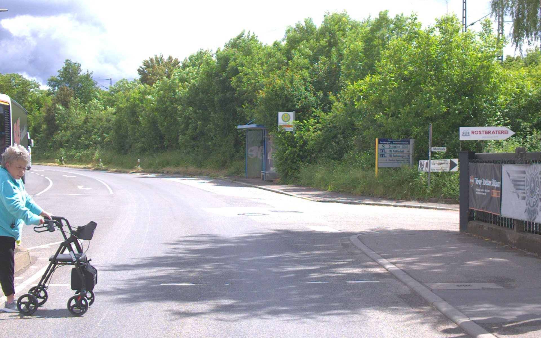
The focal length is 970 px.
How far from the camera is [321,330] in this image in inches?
322

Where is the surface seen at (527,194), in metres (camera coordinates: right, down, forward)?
(3.78, 0.42, 14.07)

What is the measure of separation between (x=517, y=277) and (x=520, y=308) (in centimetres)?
214

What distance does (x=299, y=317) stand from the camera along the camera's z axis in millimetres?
8839

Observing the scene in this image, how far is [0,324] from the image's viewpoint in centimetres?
839

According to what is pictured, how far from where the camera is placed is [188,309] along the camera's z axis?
9.32 m

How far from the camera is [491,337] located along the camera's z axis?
25.1ft

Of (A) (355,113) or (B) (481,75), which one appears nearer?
(B) (481,75)

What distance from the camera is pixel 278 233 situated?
18.0 m

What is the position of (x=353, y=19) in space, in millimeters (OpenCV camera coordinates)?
(4367, -7446, 49627)

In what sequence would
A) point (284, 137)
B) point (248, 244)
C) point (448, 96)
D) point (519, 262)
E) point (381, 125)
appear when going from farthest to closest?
point (284, 137) → point (381, 125) → point (448, 96) → point (248, 244) → point (519, 262)

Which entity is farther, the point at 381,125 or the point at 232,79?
the point at 232,79

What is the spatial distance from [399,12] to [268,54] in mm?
16947

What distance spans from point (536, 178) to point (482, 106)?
22965mm

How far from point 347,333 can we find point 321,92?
3903 cm

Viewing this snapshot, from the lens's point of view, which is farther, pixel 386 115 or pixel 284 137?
pixel 284 137

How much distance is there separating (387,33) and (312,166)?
273 inches

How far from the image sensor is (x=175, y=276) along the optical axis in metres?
11.6

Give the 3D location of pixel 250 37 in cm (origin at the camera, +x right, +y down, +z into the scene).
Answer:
(-118, -837, 6326)

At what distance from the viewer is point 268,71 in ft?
180

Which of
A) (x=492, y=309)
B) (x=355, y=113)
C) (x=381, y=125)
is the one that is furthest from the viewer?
(x=355, y=113)

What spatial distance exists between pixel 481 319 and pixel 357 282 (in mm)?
2852

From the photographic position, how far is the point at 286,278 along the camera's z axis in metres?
11.4
